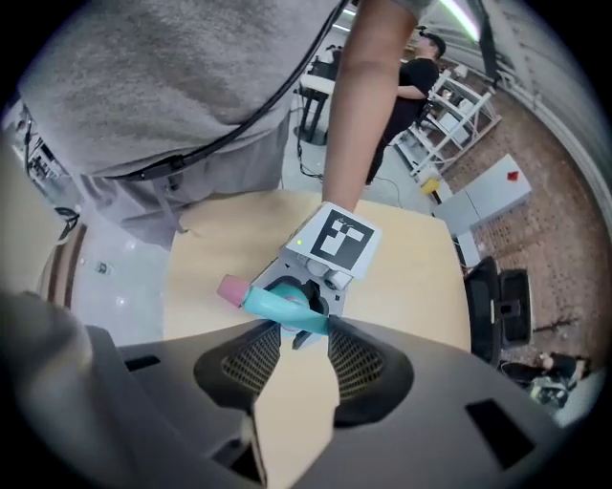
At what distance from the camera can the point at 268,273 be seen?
17.9 cm

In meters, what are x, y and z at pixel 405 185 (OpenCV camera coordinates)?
(1.657, -0.994, 1.997)

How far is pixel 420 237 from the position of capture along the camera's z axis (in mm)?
458

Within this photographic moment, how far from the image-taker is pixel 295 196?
397 mm

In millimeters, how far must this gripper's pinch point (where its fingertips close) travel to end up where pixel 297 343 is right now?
128

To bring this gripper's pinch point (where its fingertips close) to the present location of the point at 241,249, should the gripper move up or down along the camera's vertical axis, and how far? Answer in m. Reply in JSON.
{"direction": "up", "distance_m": 0.045}

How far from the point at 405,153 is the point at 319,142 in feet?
5.864

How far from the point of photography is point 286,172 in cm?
151.1

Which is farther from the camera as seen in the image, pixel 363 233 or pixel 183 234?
pixel 183 234

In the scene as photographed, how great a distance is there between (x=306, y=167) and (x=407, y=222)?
4.641ft

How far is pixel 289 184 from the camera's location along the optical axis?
4.799 ft

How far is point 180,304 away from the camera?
0.805 ft

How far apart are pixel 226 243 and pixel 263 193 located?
0.168m

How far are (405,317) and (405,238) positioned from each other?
0.842ft

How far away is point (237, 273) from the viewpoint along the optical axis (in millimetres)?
299

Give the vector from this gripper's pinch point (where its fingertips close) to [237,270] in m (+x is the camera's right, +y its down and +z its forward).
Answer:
(-0.141, 0.001, 0.194)

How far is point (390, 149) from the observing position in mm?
2384

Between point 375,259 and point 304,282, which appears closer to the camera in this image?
point 304,282

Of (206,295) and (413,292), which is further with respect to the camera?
(413,292)

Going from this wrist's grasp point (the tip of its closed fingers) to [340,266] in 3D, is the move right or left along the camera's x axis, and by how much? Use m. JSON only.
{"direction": "right", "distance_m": 0.046}

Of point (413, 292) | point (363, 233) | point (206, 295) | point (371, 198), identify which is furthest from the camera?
point (371, 198)

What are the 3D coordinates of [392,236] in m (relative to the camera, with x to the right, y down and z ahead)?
(0.280, -0.031, 0.422)

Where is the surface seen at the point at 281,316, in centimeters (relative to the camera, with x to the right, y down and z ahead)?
(-1.7, 5.1, 9.8)

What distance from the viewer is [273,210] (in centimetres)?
36.9

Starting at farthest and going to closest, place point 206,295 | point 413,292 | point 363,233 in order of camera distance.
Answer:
point 413,292 > point 206,295 > point 363,233

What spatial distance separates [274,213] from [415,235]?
1.611 feet

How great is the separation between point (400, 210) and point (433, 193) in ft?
9.363
